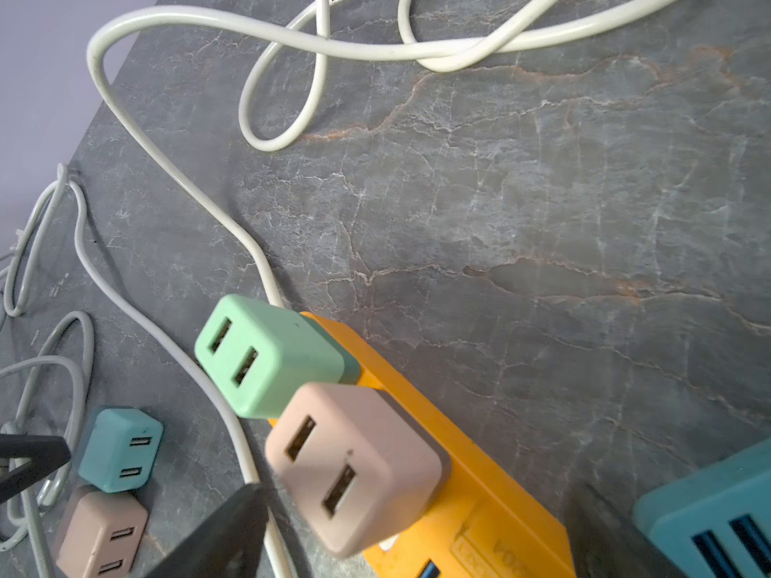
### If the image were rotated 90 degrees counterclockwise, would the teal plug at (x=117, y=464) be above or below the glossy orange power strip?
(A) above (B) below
B

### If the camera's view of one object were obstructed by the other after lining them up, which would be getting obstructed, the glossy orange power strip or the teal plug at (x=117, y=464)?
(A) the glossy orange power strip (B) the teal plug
B

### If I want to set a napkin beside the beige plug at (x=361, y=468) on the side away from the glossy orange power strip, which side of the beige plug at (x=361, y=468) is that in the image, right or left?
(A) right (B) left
B

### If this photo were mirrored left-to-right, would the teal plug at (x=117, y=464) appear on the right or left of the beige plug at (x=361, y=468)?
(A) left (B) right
B

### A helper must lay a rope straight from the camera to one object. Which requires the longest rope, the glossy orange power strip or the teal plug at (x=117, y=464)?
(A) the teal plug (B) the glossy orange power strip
A

